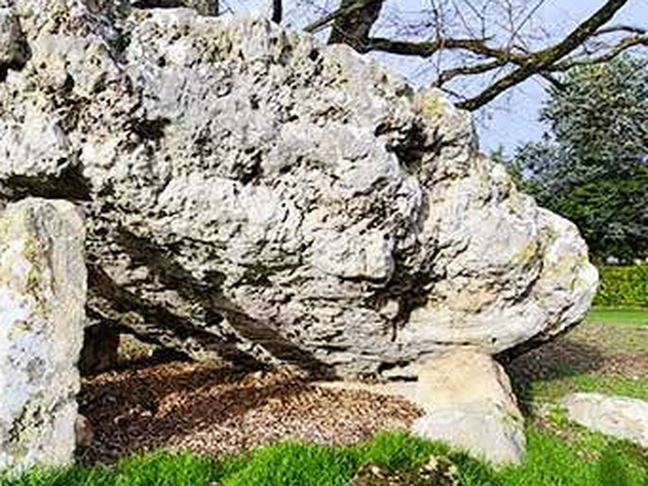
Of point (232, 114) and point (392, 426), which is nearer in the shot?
point (232, 114)

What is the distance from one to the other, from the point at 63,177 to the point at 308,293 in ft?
6.14

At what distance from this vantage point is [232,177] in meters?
3.79

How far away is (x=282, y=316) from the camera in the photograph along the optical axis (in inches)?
180

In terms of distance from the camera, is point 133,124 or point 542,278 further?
point 542,278

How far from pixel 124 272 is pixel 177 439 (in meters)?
1.23

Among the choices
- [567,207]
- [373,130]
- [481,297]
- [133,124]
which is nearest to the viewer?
[133,124]

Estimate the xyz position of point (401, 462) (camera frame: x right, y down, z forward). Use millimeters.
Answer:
(466, 1343, 3727)

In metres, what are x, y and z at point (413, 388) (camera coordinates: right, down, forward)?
(0.79, 1.32, 5.56)

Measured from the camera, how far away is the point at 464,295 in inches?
197

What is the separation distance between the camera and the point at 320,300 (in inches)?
175

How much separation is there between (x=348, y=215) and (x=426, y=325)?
4.95 feet

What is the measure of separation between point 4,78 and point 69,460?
2.23m

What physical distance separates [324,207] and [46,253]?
177 centimetres

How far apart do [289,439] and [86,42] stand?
2.84 m

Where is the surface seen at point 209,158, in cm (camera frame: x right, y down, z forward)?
(-71, -52, 368)

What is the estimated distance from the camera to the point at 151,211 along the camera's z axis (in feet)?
11.8

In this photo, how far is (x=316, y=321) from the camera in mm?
4650

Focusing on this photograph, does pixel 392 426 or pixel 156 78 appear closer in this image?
pixel 156 78

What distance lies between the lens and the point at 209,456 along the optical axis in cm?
377

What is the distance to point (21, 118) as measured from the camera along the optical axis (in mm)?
3318

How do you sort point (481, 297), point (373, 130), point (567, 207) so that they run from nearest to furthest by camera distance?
point (373, 130)
point (481, 297)
point (567, 207)

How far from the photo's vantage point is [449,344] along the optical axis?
520 centimetres
